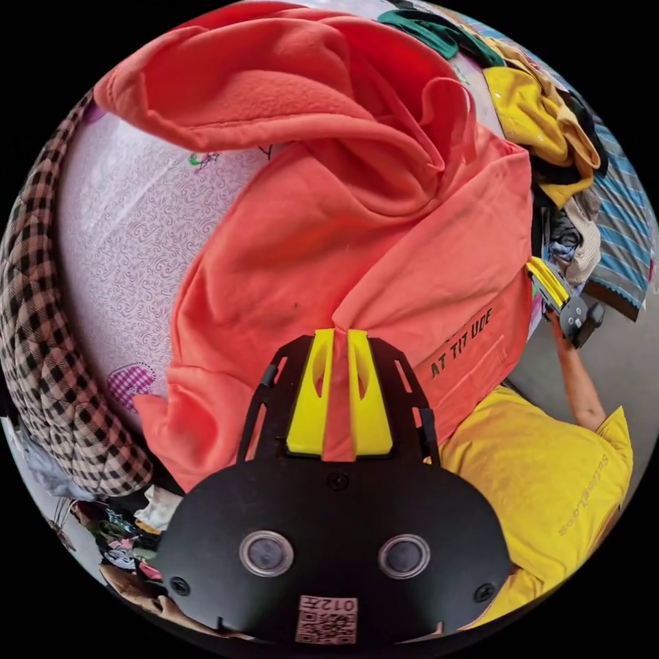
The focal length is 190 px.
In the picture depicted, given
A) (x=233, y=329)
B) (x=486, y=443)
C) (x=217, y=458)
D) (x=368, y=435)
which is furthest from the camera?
(x=486, y=443)

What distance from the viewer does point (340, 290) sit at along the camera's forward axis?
15.4cm

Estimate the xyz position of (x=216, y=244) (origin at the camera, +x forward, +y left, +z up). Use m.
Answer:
(0.105, 0.075, 0.059)

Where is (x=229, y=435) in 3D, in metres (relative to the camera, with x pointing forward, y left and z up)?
(0.101, 0.064, -0.063)

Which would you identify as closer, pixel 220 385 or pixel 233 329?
pixel 220 385

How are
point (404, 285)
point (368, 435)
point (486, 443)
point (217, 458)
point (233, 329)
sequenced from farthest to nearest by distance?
point (486, 443), point (404, 285), point (233, 329), point (217, 458), point (368, 435)

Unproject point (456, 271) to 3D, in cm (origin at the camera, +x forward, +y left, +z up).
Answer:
(17.6, -13.4, 6.9)

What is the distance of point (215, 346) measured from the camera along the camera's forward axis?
0.120 m

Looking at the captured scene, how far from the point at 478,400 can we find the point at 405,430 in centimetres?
50.5

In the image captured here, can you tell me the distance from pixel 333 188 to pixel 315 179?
1.3cm

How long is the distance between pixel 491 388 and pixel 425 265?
1.586 feet

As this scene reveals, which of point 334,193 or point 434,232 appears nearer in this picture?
point 334,193

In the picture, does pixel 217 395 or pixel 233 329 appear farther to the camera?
pixel 233 329

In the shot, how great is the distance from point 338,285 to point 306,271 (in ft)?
0.094

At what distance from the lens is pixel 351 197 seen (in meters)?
0.110

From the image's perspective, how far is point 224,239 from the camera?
10.2cm

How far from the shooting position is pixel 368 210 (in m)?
0.126

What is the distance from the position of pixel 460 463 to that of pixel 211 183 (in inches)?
23.06

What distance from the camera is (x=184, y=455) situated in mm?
82

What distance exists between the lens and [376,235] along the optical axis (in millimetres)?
144

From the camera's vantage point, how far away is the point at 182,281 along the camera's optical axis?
0.119m

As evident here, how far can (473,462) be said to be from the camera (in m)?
0.288

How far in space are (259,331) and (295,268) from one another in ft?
0.185
